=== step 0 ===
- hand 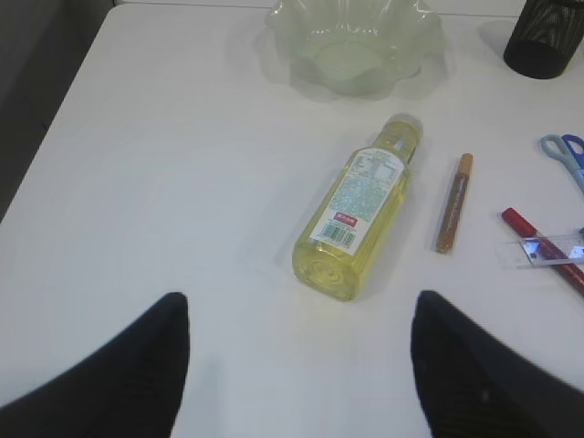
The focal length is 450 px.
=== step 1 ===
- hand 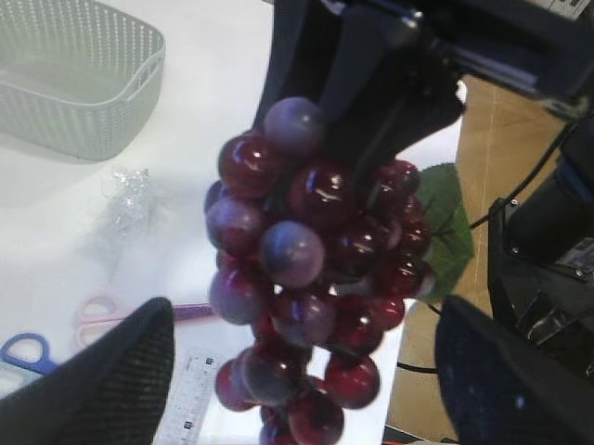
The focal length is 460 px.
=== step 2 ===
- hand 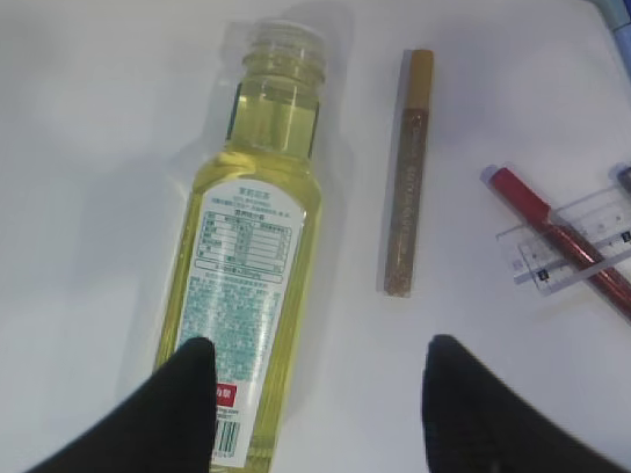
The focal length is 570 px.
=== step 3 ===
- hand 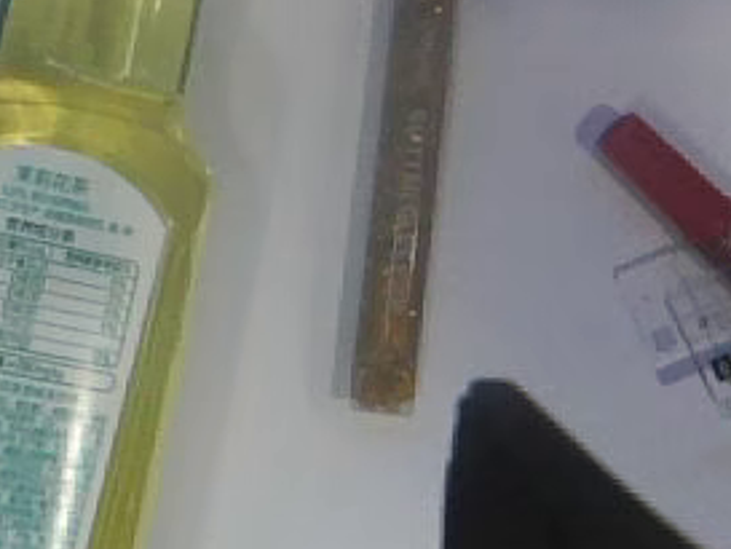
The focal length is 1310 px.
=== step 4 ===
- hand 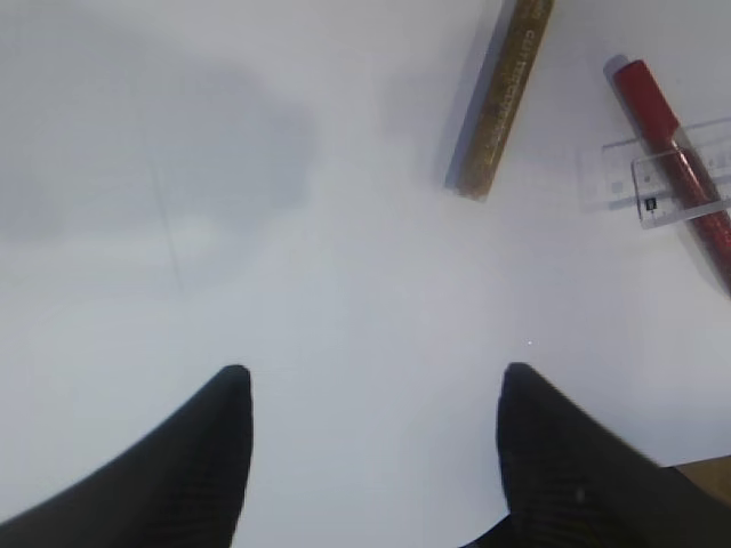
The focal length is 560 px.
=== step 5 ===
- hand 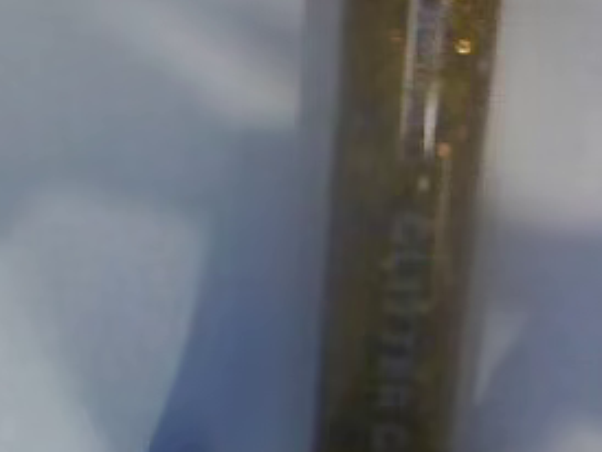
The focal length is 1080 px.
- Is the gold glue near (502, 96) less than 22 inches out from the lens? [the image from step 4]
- Yes
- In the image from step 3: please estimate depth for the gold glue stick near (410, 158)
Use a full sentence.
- The range from the camera to the gold glue stick near (410, 158) is 11.8 inches.
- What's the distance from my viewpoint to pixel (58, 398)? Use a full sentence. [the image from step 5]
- The distance from the camera to pixel (58, 398) is 4.5 inches.
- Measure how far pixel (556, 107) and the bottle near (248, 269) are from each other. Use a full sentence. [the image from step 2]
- The distance separating pixel (556, 107) and the bottle near (248, 269) is roughly 7.8 inches.
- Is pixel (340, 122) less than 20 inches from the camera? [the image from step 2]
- Yes
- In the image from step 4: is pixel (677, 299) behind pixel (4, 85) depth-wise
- Yes
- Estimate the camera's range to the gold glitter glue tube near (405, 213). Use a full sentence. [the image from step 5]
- The gold glitter glue tube near (405, 213) sits 3.8 inches from the camera.
